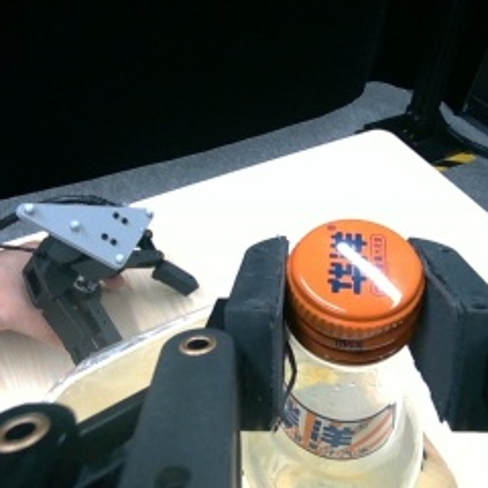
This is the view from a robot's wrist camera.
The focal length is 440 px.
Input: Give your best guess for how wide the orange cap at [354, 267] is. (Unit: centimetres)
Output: Approximately 2.5 centimetres.
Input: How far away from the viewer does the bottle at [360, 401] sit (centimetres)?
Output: Roughly 9.3 centimetres.
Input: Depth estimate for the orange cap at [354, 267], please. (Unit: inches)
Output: About 3.4 inches from the camera.
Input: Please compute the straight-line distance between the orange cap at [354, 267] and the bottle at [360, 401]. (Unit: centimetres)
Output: Around 3.0 centimetres, point to point.
